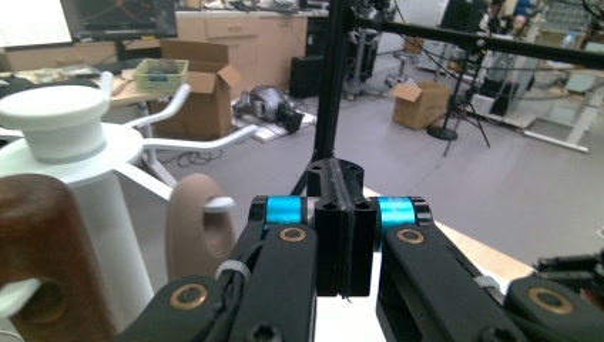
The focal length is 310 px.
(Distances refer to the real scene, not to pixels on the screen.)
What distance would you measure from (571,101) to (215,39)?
445.7 cm

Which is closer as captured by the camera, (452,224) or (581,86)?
(452,224)

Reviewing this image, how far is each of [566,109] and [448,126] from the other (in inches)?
79.02

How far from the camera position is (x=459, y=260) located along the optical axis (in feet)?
0.209

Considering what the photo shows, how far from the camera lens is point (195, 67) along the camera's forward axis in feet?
7.546

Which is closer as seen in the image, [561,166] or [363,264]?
[363,264]

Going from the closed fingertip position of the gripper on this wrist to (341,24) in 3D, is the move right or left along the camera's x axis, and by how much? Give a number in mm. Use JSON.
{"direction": "right", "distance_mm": 157}

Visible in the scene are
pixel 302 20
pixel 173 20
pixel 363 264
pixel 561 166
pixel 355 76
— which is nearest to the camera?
pixel 363 264

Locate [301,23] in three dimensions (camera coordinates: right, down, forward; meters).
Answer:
(-0.011, -1.622, 3.400)

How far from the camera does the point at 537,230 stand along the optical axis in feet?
5.761

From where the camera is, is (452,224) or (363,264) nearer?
(363,264)

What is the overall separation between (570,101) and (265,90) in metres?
4.023

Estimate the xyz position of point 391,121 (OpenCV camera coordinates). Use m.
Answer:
(0.877, -0.482, 3.058)

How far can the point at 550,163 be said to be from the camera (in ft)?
8.266

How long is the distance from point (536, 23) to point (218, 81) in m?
3.494

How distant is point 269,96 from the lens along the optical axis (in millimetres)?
2638

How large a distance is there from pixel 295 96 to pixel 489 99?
2.053 m

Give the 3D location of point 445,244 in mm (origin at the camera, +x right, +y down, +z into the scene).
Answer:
(32, 16, 69)

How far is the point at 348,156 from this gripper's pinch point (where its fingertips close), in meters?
2.284

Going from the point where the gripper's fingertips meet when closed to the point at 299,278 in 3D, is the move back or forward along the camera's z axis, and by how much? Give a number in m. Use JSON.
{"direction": "back", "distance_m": 0.056}

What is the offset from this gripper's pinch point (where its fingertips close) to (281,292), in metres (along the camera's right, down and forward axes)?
(-0.013, 0.014, -0.059)

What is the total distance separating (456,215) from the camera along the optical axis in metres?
1.818

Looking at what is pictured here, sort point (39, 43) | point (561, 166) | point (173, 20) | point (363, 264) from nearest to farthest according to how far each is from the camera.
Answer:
1. point (363, 264)
2. point (39, 43)
3. point (173, 20)
4. point (561, 166)

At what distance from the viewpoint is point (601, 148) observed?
9.444 ft

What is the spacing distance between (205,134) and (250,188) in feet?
2.446

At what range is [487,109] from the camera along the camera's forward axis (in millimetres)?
3239

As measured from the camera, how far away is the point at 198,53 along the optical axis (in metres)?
2.341
